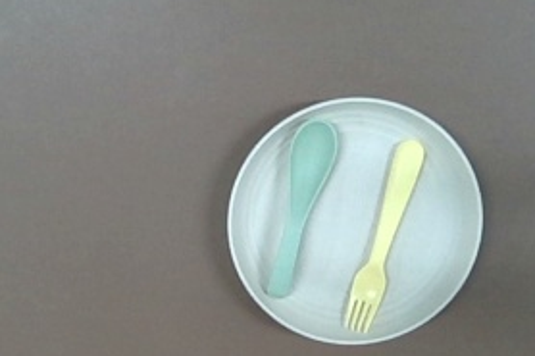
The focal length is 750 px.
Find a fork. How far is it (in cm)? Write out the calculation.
Location: (368, 285)
Endpoints: (355, 329), (415, 140)
Size in pixels = √((415 − 355)² + (329 − 140)²) = 198 px
Actual size ≈ 16.1 cm
Depth = focal length × actual size / size in pixels = 750 × 16.1 / 198 = 61.0 cm
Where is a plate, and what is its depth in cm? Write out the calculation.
Location: (437, 243)
Endpoints: (228, 221), (482, 221)
Size in pixels = 482 − 228 = 254 px
Actual size ≈ 20.3 cm
Depth = focal length × actual size / size in pixels = 750 × 20.3 / 254 = 59.9 cm
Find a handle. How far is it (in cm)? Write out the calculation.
Location: (407, 156)
Endpoints: (381, 264), (412, 141)
Size in pixels = √((412 − 381)² + (264 − 141)²) = 127 px
Actual size ≈ 10.1 cm
Depth = focal length × actual size / size in pixels = 750 × 10.1 / 127 = 59.6 cm
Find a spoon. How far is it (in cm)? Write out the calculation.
Location: (312, 151)
Endpoints: (289, 292), (318, 121)
Size in pixels = √((318 − 289)² + (292 − 121)²) = 173 px
Actual size ≈ 14.0 cm
Depth = focal length × actual size / size in pixels = 750 × 14.0 / 173 = 60.7 cm
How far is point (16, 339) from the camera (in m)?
0.641
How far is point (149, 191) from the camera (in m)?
0.613
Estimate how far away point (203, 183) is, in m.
0.610
